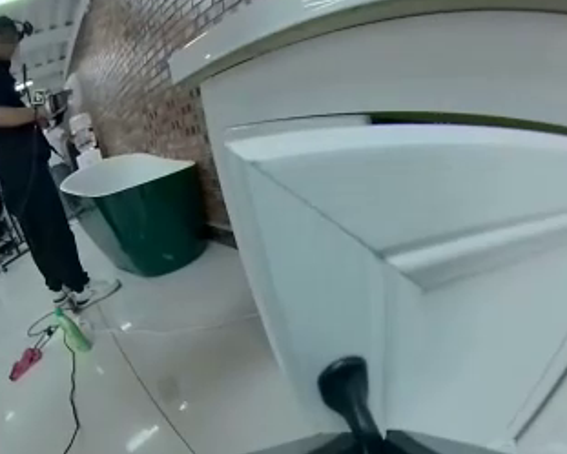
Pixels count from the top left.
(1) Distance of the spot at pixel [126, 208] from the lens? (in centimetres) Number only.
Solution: 139.4
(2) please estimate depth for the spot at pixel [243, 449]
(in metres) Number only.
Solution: 0.566
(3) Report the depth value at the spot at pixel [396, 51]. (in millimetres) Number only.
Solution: 236
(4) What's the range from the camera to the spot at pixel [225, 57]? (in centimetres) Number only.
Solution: 37.3
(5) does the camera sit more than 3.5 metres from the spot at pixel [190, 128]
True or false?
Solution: False.
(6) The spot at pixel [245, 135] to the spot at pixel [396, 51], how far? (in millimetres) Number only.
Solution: 280
